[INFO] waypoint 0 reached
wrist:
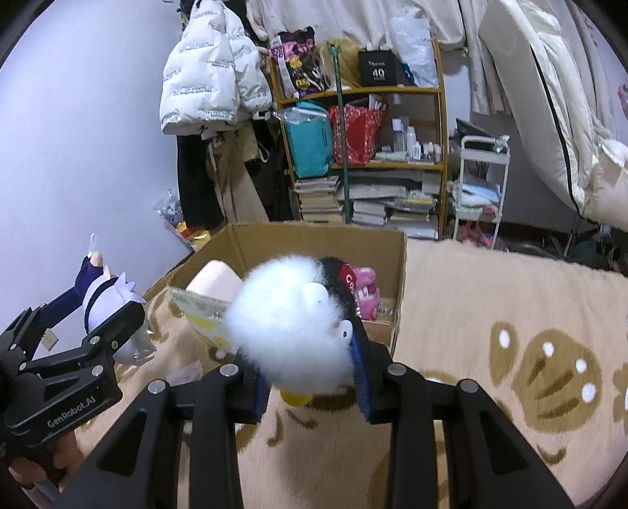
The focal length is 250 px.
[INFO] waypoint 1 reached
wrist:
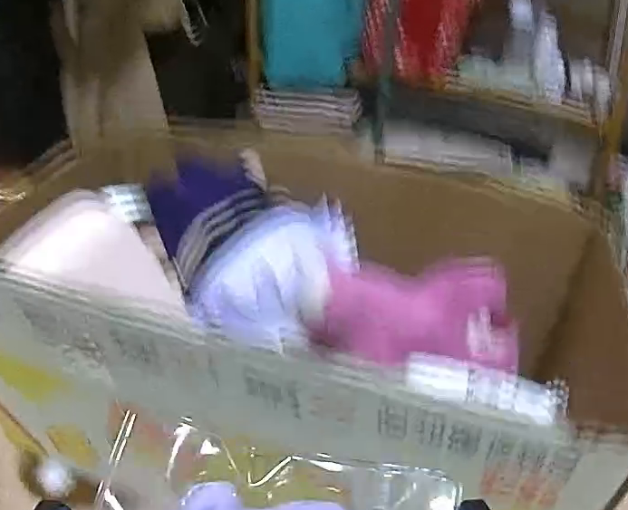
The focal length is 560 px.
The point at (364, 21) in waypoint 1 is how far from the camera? 0.950 m
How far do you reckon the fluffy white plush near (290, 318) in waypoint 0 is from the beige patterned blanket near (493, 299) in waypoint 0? 0.347 m
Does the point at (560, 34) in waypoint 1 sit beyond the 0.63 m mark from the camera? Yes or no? yes
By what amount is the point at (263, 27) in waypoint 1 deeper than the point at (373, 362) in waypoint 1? 0.758 m
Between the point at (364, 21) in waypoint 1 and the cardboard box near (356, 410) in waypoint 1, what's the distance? 0.936 m
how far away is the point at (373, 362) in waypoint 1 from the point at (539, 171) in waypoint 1 0.938 m
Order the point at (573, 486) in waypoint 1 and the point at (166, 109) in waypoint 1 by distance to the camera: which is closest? the point at (573, 486) in waypoint 1
